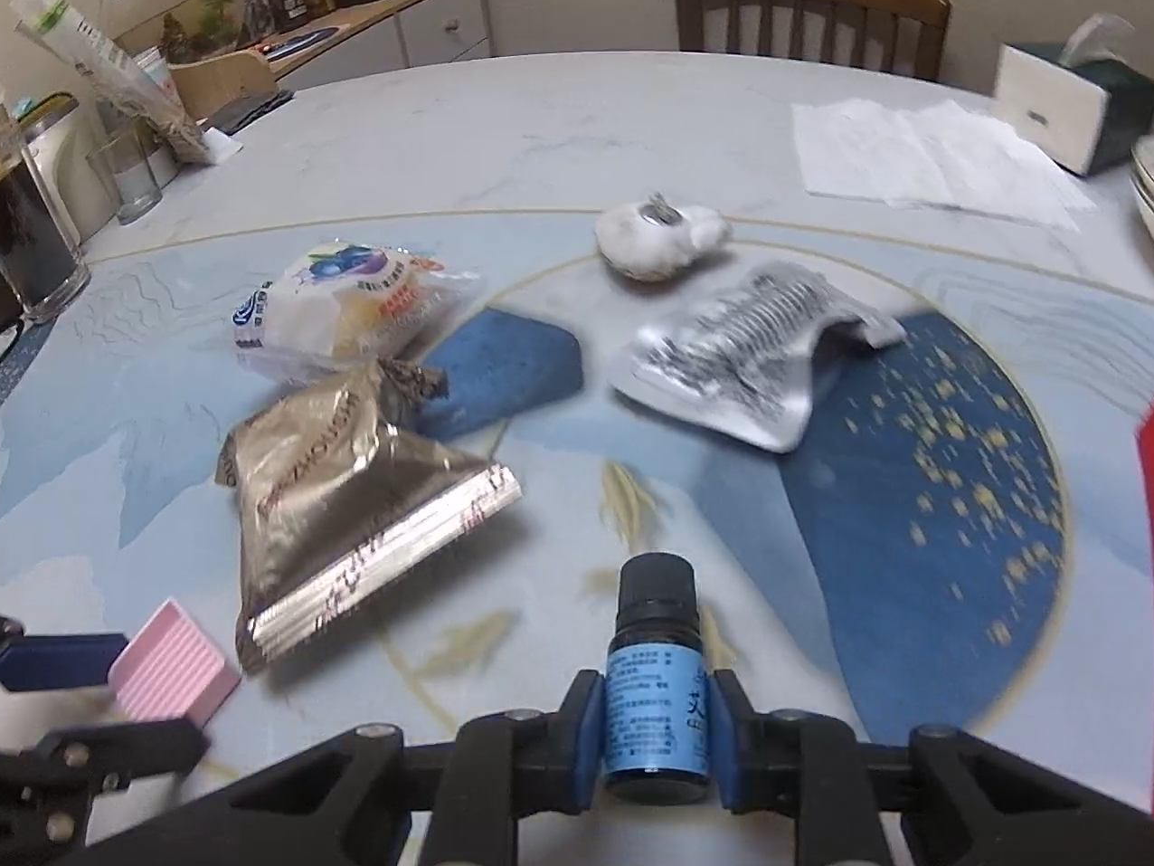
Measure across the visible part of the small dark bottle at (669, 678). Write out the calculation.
Real size ≈ 2.1 cm
Edge pixels: (605, 680), (704, 678)
Size in the image = √((704 - 605)² + (680 - 678)²) = 99 px
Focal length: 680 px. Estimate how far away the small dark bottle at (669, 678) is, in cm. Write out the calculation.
Distance from the camera = focal length × real size / size in the image = 680 × 2.1 / 99 = 14.4 cm
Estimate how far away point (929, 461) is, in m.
0.22
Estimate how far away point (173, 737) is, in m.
0.15
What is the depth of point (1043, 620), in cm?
18.2
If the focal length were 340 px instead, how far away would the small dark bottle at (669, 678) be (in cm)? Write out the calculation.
Distance from the camera = focal length × real size / size in the image = 340 × 2.1 / 99 = 7.2 cm
